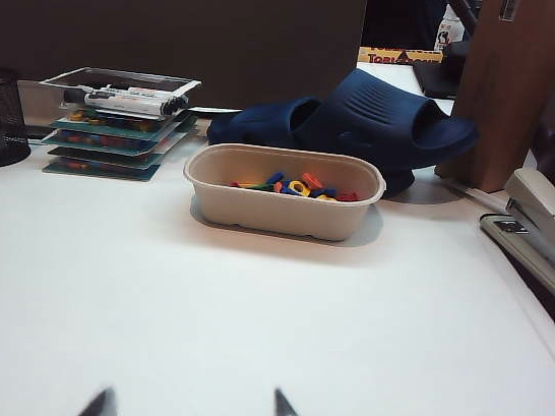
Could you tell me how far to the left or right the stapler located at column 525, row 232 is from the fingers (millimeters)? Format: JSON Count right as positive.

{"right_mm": 269}

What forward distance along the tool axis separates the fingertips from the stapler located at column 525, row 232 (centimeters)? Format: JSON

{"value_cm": 30}

